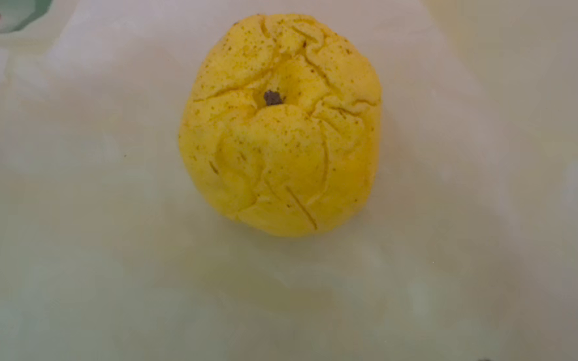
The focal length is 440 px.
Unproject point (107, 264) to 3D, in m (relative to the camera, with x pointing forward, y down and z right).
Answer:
(0.173, 0.030, -0.072)

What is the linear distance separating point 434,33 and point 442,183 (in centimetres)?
8.2

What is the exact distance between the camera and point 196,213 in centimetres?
18.2

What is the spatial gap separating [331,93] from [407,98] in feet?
0.261

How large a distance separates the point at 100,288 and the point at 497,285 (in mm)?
147

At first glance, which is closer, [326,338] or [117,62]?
[326,338]

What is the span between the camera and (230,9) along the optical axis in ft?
0.780

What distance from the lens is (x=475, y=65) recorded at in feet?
0.697

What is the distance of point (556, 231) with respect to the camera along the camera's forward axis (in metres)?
0.172

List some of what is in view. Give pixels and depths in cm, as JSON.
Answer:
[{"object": "yellow fruit", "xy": [279, 125], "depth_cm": 13.1}]

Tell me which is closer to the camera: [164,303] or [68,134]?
[164,303]

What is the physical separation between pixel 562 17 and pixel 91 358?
0.259m

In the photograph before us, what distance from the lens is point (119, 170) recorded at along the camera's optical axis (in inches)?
7.59

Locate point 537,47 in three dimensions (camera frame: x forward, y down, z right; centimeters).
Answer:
(21.6, -6.2, 12.1)

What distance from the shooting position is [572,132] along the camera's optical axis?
0.193m

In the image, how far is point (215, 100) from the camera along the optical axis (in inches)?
5.49

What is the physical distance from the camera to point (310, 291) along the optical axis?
0.542 feet

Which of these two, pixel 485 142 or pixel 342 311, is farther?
pixel 485 142
